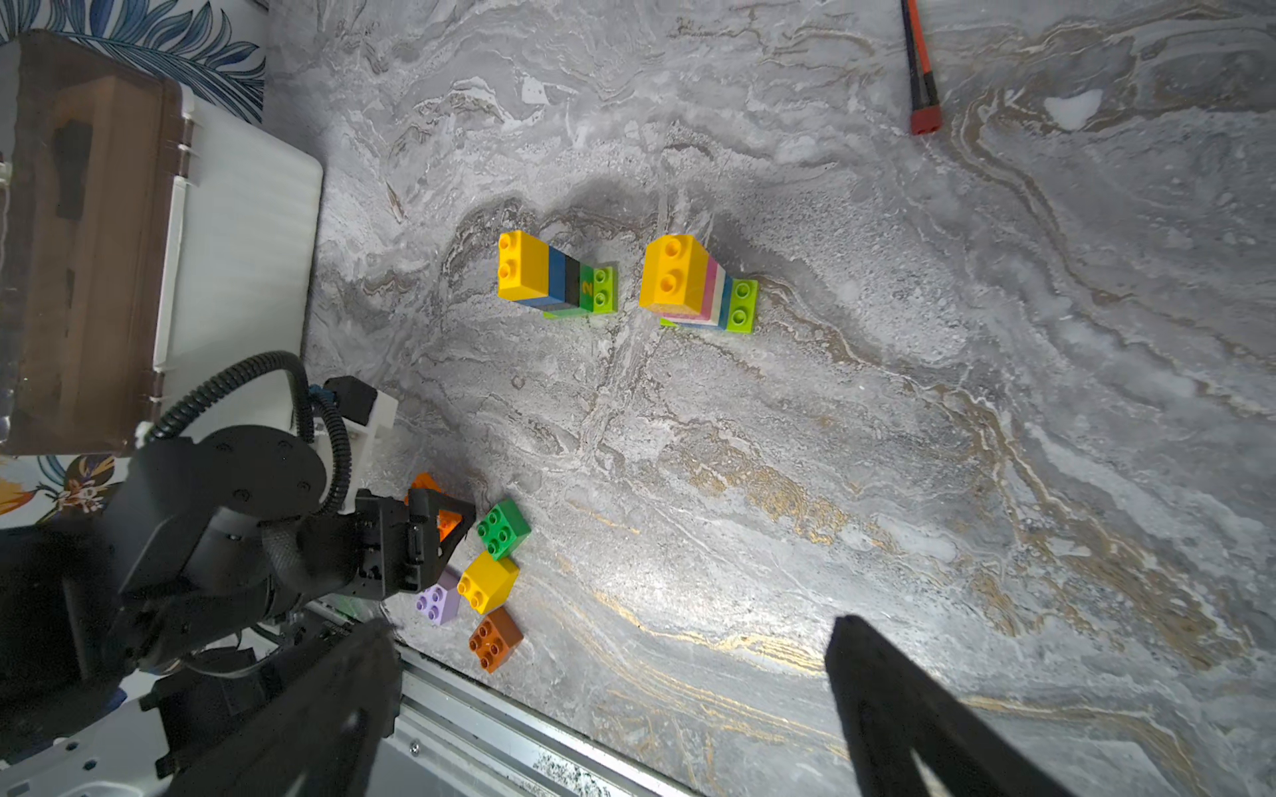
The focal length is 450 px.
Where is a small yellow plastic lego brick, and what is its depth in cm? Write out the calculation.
Location: (525, 253)
Edge pixels: (498, 265), (549, 265)
Size in the image = 549 - 498 = 51 px
True size ≈ 3.3 cm
Depth = focal length * true size / size in the image = 450 * 3.3 / 51 = 29.1 cm
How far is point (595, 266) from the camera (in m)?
0.351
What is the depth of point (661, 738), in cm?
31.4
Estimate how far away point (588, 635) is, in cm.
34.4
